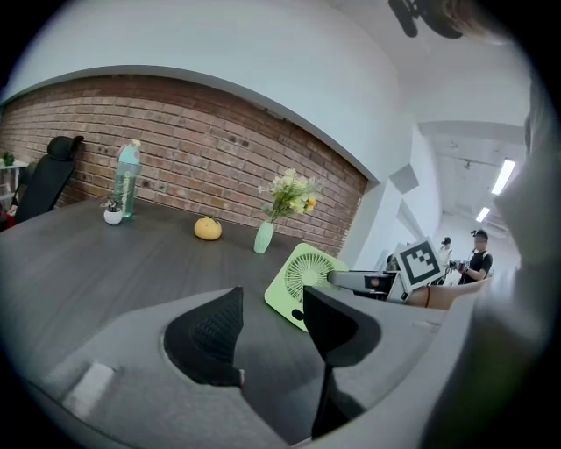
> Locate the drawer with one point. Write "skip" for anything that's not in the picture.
skip
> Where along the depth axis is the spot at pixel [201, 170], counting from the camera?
61.3 cm.
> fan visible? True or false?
True.
